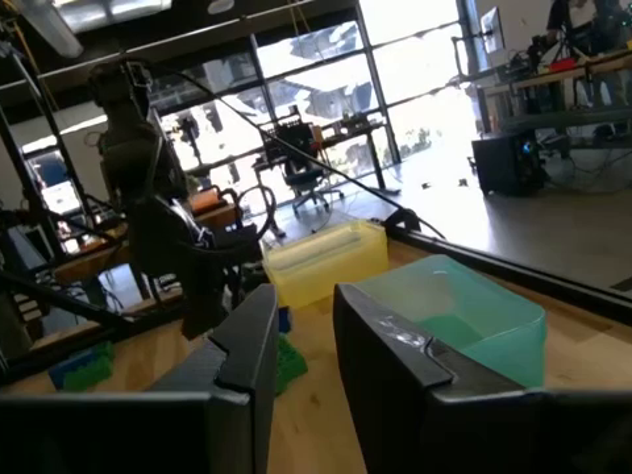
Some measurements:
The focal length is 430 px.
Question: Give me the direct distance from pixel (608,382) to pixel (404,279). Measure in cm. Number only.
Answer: 20.4

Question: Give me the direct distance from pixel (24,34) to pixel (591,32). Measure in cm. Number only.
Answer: 431.9

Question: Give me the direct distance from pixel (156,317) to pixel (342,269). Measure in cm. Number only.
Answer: 33.9

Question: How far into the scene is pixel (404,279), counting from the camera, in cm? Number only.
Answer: 49.9

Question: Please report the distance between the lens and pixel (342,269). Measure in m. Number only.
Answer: 0.638

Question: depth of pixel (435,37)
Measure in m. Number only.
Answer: 4.369

